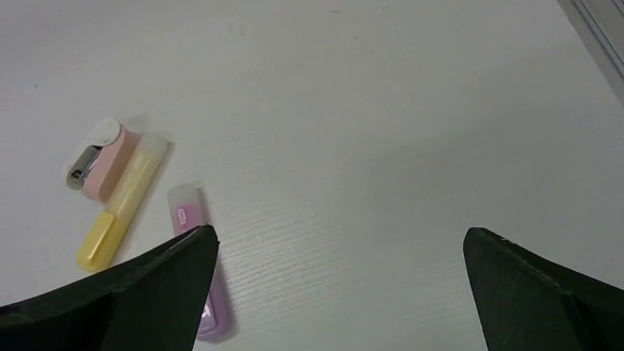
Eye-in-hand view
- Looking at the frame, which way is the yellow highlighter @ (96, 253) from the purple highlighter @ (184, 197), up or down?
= down
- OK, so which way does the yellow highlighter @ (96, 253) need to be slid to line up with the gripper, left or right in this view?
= right
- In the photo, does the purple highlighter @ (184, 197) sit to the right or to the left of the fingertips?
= left
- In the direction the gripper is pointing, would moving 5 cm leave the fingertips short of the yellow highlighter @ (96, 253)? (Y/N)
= Y
